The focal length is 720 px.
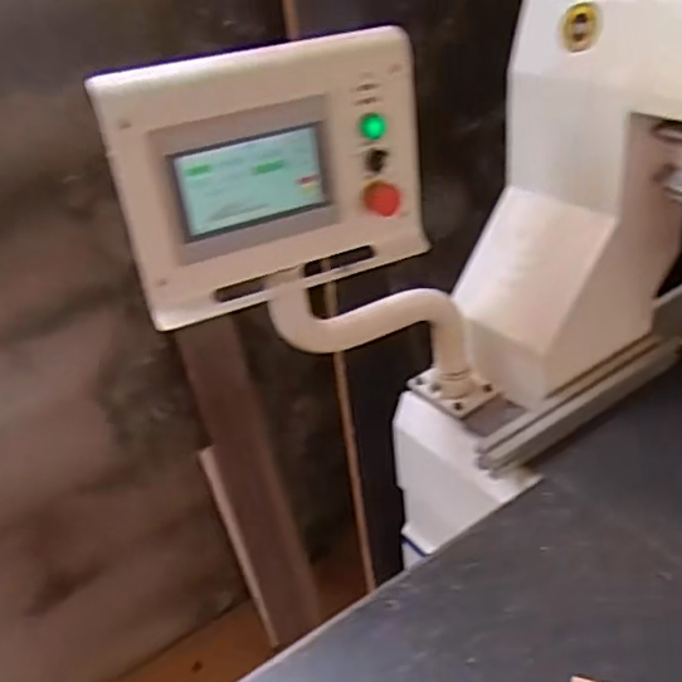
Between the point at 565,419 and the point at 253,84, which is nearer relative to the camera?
the point at 253,84

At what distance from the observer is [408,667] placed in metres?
0.760

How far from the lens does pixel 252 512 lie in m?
1.519

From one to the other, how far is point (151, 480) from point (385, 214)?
0.862 m

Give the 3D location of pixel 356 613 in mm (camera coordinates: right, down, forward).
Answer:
(18, 307, 816)

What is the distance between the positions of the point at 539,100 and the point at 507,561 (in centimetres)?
61.8

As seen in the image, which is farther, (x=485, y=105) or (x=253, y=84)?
(x=485, y=105)

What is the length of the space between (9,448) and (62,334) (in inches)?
9.09

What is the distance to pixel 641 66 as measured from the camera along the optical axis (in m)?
0.891

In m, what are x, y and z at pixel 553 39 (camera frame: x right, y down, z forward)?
(0.284, -0.404, 0.970)

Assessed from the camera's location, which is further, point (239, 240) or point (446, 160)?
point (446, 160)

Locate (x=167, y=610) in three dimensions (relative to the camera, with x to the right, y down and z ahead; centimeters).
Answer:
(-38.8, 60.5, 162.2)

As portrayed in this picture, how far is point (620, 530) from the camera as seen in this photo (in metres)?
0.897

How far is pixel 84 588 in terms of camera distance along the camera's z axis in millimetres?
1502

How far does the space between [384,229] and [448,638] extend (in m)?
0.472

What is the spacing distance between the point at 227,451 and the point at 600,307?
785mm

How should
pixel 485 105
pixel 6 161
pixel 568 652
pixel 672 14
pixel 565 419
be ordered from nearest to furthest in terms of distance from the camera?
pixel 568 652 < pixel 672 14 < pixel 565 419 < pixel 6 161 < pixel 485 105

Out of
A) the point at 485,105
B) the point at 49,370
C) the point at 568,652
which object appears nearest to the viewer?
the point at 568,652

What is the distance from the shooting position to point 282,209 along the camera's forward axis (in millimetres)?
828

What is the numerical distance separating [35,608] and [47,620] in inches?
1.77

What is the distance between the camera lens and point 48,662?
1.506 metres

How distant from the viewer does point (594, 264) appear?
1.003 m

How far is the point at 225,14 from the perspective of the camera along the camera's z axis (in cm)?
119.0
